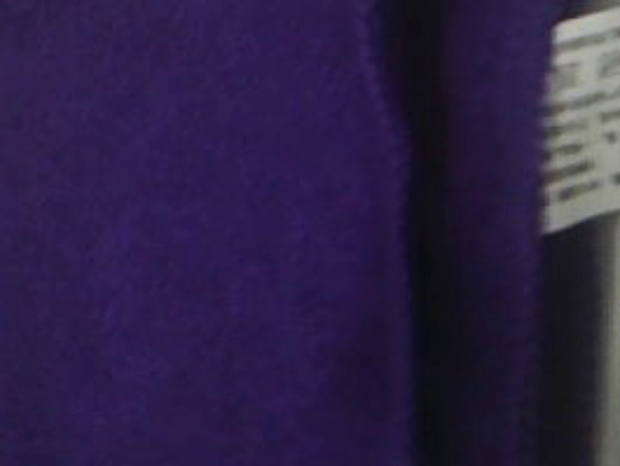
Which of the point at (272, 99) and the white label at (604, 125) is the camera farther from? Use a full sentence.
Of the point at (272, 99) and the white label at (604, 125), the more distant from the viewpoint is the point at (272, 99).
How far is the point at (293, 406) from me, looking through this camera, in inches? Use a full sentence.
From the viewpoint of this photo, the point at (293, 406) is 7.5 in away.
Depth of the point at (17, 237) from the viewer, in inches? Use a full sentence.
The depth of the point at (17, 237) is 9.6 in.
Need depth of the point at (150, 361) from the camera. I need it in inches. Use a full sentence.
The range from the camera to the point at (150, 361) is 8.5 in.
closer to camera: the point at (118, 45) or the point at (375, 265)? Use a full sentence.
For the point at (118, 45) versus the point at (375, 265), closer to the camera is the point at (375, 265).
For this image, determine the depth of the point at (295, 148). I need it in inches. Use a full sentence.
In camera coordinates, the point at (295, 148) has a depth of 7.7 in.
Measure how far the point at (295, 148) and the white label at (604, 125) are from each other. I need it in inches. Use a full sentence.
The 3D distance between the point at (295, 148) and the white label at (604, 125) comes to 2.2 in.
